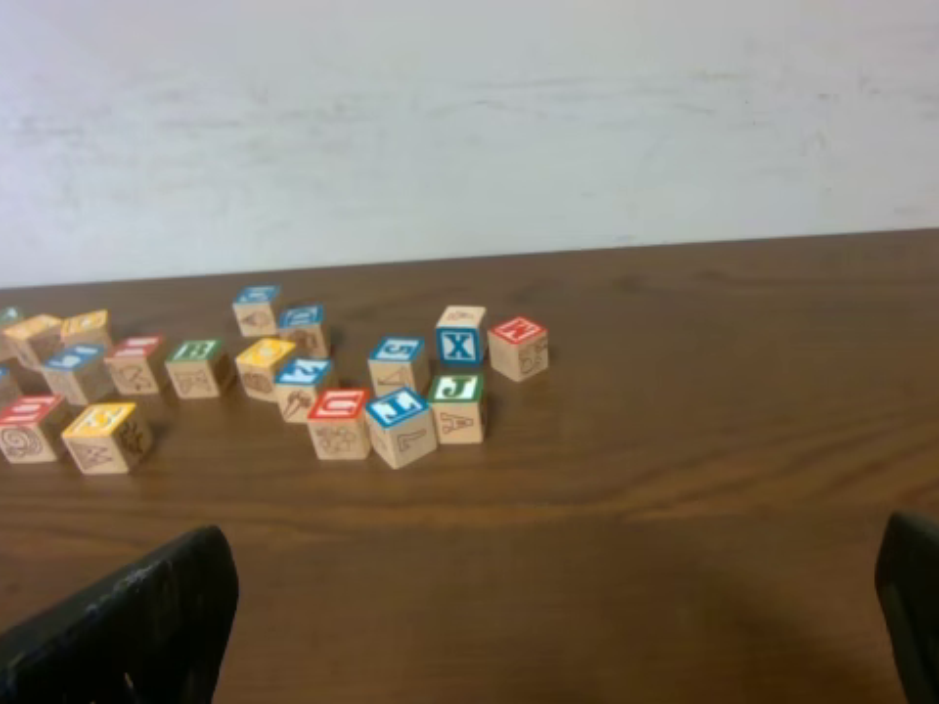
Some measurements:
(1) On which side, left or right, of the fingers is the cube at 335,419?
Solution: Should be left.
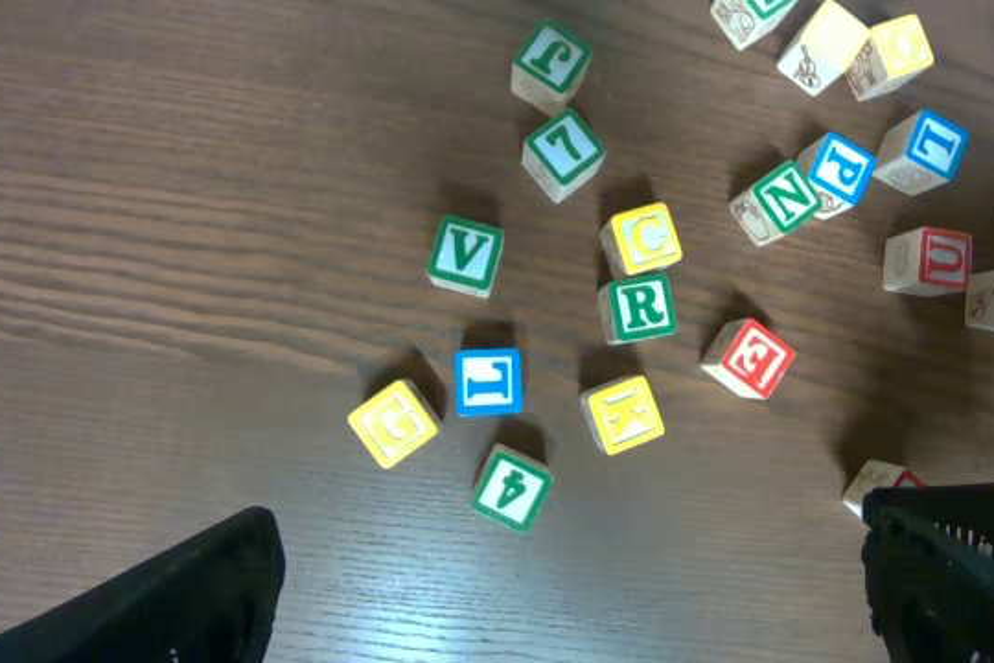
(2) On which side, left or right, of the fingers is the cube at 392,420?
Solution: Should be left.
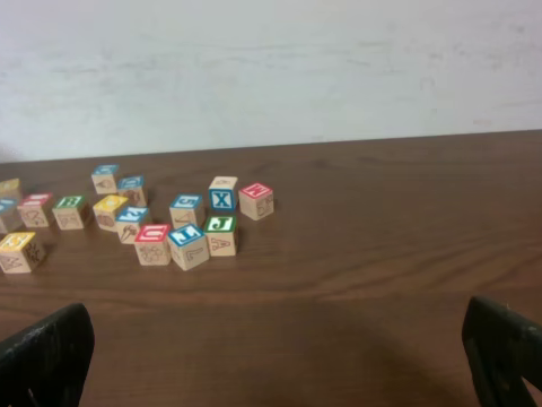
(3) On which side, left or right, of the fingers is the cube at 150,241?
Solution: Should be left.
